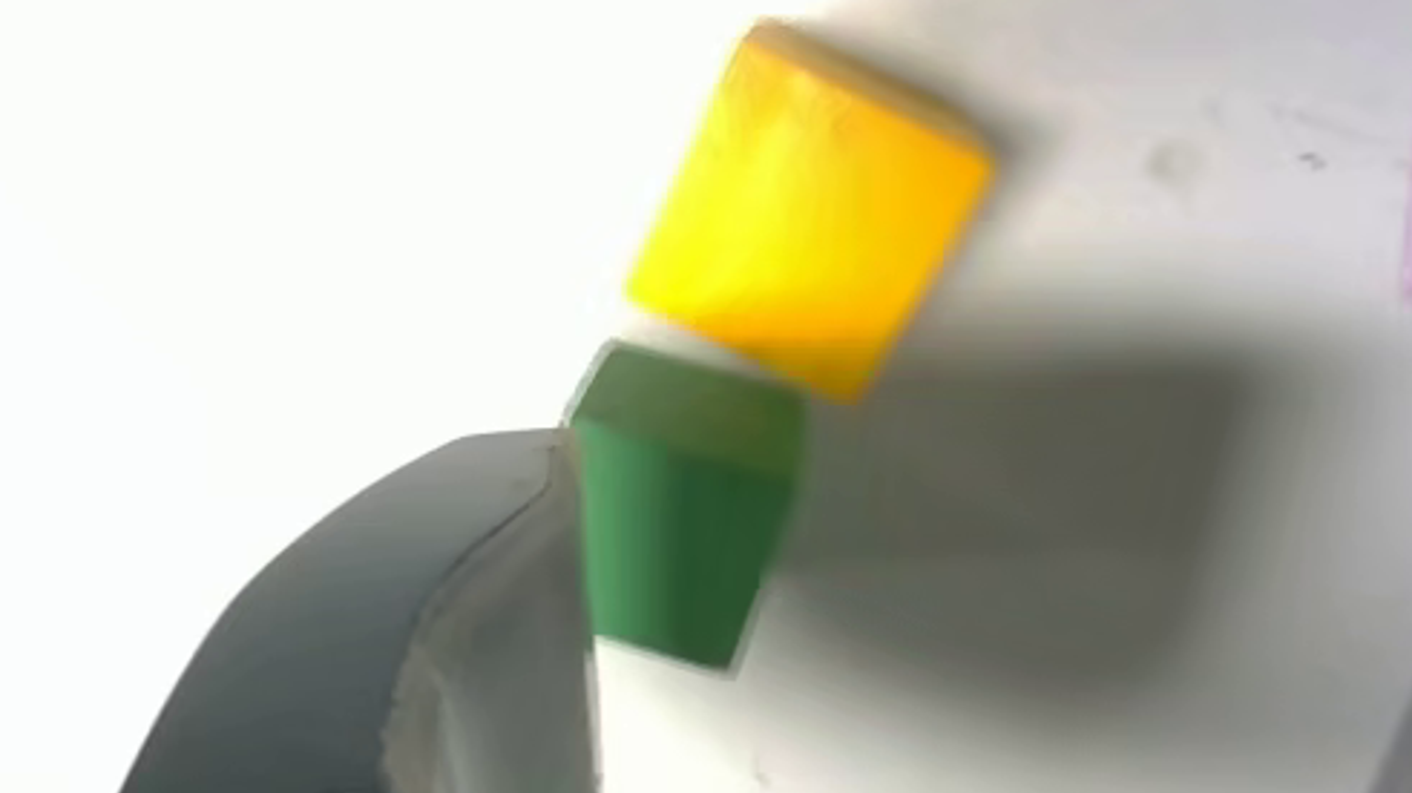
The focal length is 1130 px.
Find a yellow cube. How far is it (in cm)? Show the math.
Position in the image: (826, 191)
Endpoints: (690, 153), (932, 274)
Apparent size = √((932 - 690)² + (274 - 153)²) = 271 px
Physical size ≈ 3.9 cm
Depth = focal length × physical size / apparent size = 1130 × 3.9 / 271 = 16.3 cm
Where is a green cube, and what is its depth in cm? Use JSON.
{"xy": [694, 449], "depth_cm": 18.2}
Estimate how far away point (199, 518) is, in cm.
26.0
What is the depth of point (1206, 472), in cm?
20.3
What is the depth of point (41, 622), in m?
0.288
